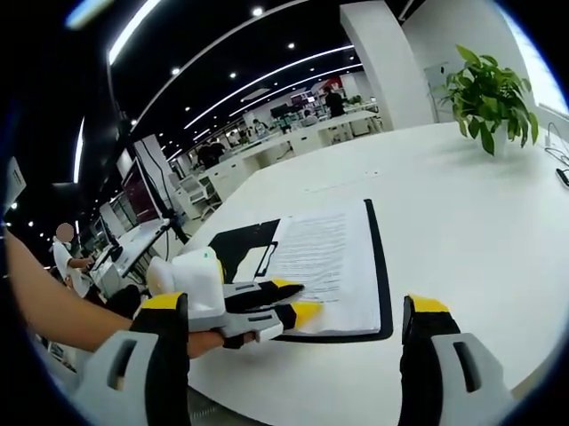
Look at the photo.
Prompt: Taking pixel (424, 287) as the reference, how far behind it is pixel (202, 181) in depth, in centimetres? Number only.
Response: 298.7

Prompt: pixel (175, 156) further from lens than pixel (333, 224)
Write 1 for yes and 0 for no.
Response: 1

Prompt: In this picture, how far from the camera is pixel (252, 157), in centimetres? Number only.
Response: 289.2

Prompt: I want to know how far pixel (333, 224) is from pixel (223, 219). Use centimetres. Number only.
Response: 47.7

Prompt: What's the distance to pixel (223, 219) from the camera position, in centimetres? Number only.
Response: 70.0

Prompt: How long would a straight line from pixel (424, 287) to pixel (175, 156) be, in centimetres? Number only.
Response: 666.9

